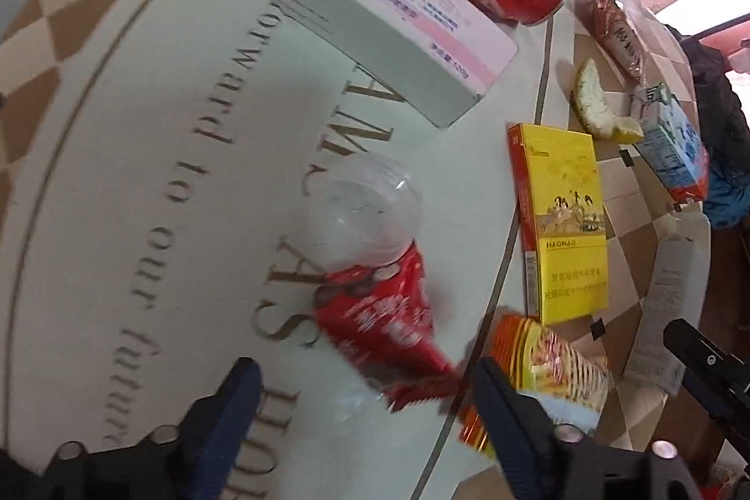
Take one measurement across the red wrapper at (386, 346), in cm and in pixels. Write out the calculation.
Actual size ≈ 5.6 cm
Endpoints: (362, 267), (404, 404)
Size in pixels = √((404 - 362)² + (404 - 267)²) = 143 px
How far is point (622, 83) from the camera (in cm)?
19.5
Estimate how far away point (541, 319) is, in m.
0.159
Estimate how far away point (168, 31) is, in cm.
12.8
